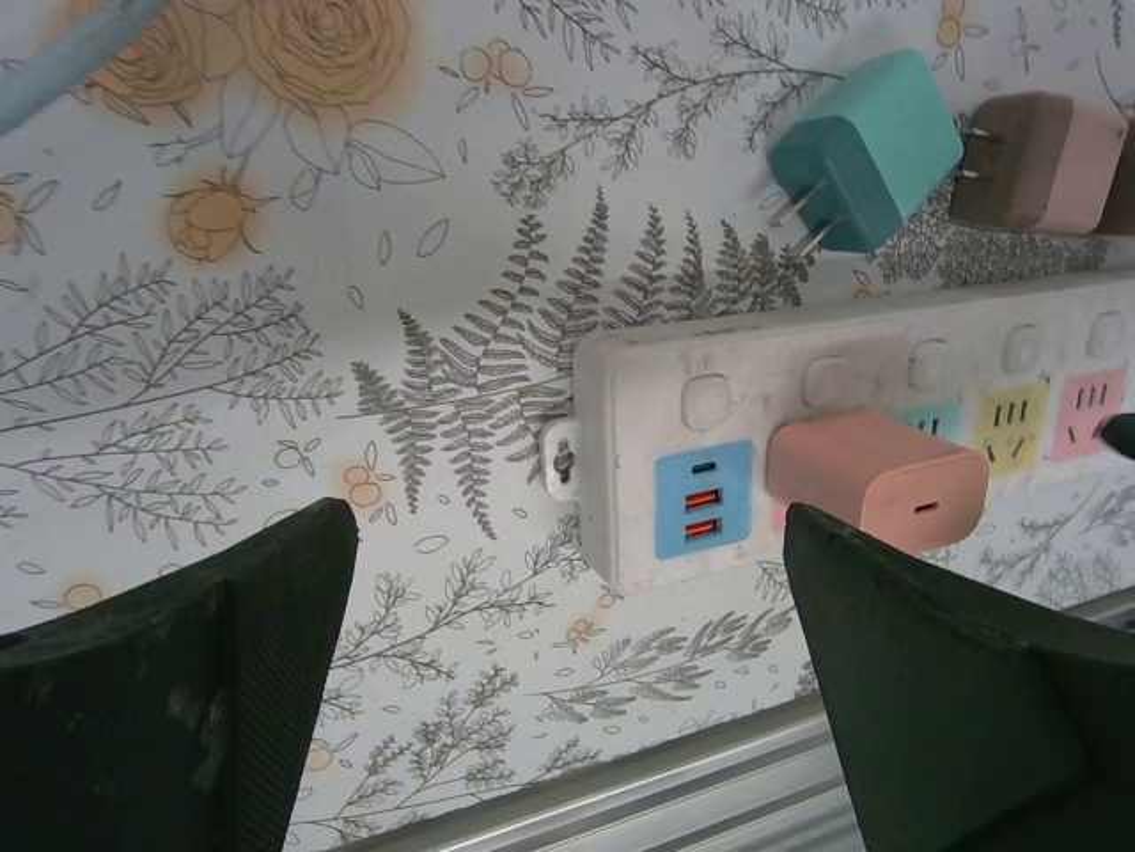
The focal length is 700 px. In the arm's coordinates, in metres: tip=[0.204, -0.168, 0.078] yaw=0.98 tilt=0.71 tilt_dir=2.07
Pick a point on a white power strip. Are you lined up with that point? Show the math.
White power strip: pixel (1011, 371)
Going straight down, the gripper lands at: (484, 434)
Offset right in the image ≈ 0.180 m
Offset up in the image ≈ 0.012 m
Image right, in the arm's axes = (cos(yaw), sin(yaw)) = (cos(0.98), sin(0.98)) = (0.557, 0.830)
Image up, in the arm's axes = (-sin(yaw), cos(yaw)) = (-0.830, 0.557)
Move = offset right × image right + offset up × image up = 0.180 × (0.557, 0.830) + 0.012 × (-0.830, 0.557) = (0.090, 0.156) m
Goal = tip + move = (0.204, -0.168) + (0.090, 0.156) = (0.294, -0.012) m
Length of the move = √(0.090² + 0.156²) = 0.180 m
Lined up (within 0.02 m)? 0.180 ≥ 0.02, so no
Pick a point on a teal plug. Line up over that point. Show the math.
Teal plug: pixel (876, 142)
Going straight down, the gripper lands at: (484, 434)
Offset right in the image ≈ 0.111 m
Offset up in the image ≈ 0.084 m
Image right, in the arm's axes = (cos(yaw), sin(yaw)) = (cos(0.98), sin(0.98)) = (0.557, 0.830)
Image up, in the arm's axes = (-sin(yaw), cos(yaw)) = (-0.830, 0.557)
Move = offset right × image right + offset up × image up = 0.111 × (0.557, 0.830) + 0.084 × (-0.830, 0.557) = (-0.008, 0.139) m
Goal = tip + move = (0.204, -0.168) + (-0.008, 0.139) = (0.196, -0.029) m
Length of the move = √((-0.008)² + 0.139²) = 0.139 m
Lined up before the move (within 0.02 m)? 0.139 ≥ 0.02, so no
